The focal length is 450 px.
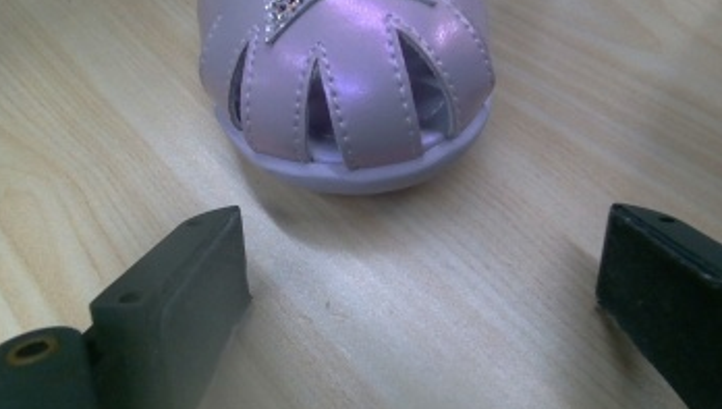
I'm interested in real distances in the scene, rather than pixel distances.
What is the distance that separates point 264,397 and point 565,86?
115 millimetres

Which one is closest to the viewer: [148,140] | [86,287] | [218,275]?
[218,275]

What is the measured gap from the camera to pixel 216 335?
79 millimetres

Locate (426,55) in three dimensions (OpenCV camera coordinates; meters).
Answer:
(0.013, -0.029, 0.088)

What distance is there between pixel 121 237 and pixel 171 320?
60mm

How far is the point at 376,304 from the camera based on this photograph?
0.336 ft

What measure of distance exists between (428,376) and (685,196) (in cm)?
8.0

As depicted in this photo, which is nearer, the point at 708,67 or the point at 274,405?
the point at 274,405

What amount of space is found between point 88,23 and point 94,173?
0.063m

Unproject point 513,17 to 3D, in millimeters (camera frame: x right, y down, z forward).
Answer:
(50, -61, 144)

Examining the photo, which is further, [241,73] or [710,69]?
[710,69]

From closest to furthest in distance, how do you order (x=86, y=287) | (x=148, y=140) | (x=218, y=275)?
(x=218, y=275) < (x=86, y=287) < (x=148, y=140)

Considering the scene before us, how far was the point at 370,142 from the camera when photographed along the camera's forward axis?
90 mm

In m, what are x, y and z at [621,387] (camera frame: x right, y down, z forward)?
(0.054, 0.038, 0.091)

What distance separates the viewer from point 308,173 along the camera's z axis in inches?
3.80

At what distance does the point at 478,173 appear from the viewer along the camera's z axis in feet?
0.384

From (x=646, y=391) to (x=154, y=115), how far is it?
0.464ft

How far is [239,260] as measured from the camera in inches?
3.46

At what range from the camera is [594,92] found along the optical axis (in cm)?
12.8

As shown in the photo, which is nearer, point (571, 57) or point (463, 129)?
point (463, 129)

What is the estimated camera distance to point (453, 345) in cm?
9.7

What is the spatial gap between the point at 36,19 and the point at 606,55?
187mm

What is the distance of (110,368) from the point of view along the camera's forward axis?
0.062 meters
